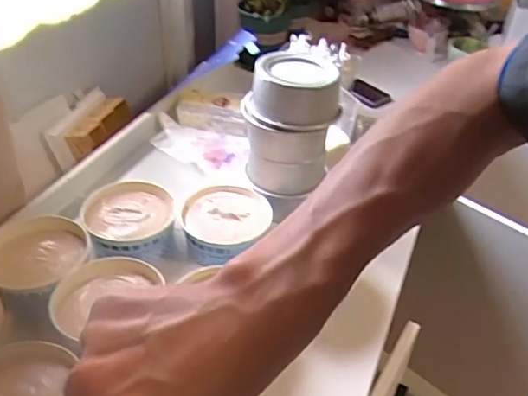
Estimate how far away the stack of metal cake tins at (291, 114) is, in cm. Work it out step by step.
Edges: (288, 50), (288, 196)
Actual size ≈ 26.1 cm
Apparent size = 196 − 50 = 146 px
Focal length ≈ 530 px
Depth = focal length × actual size / apparent size = 530 × 26.1 / 146 = 94.7 cm
